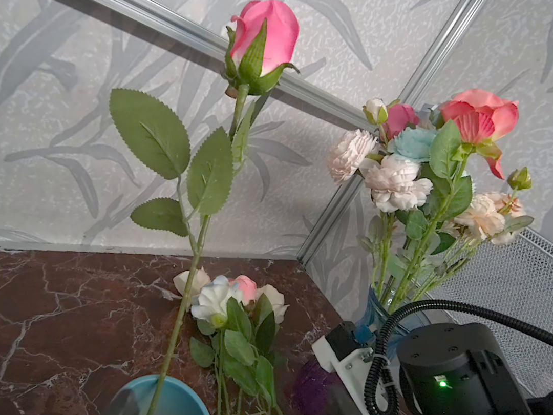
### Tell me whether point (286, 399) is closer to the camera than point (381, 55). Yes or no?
yes

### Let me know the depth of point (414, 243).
roughly 49.2 centimeters

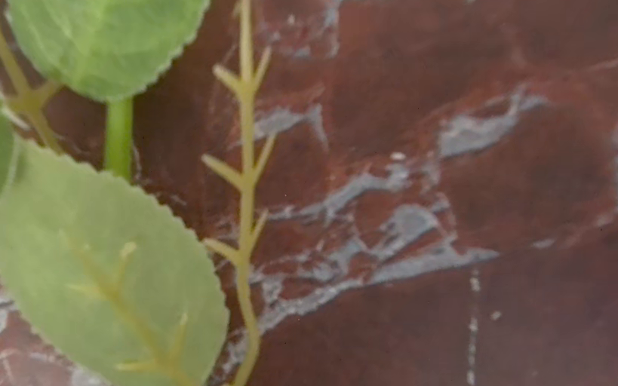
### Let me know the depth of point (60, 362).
roughly 9.2 centimeters

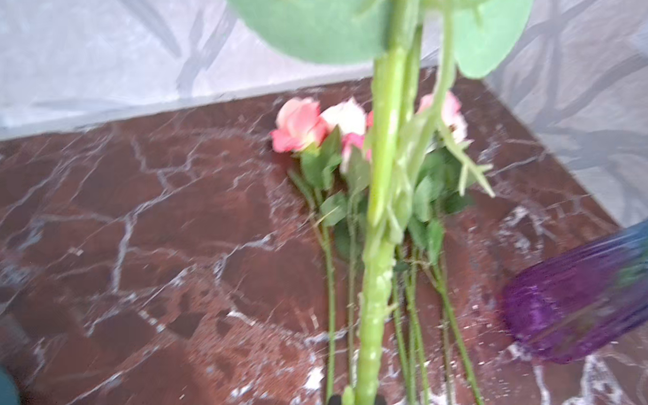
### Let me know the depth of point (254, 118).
roughly 48.5 centimeters

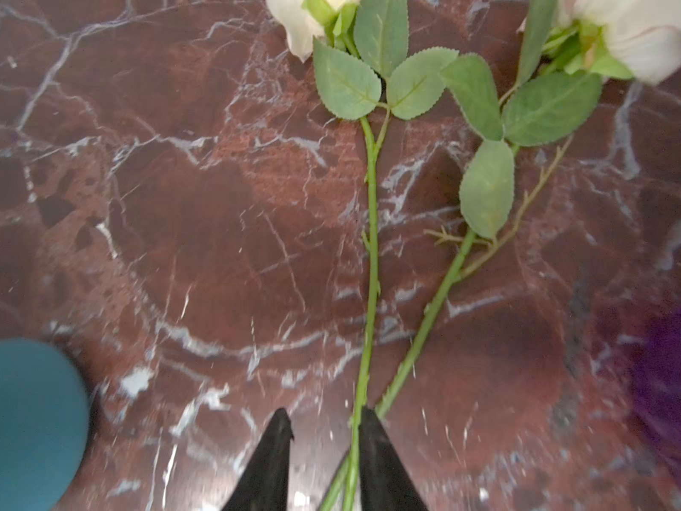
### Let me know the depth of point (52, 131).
roughly 20.0 centimeters

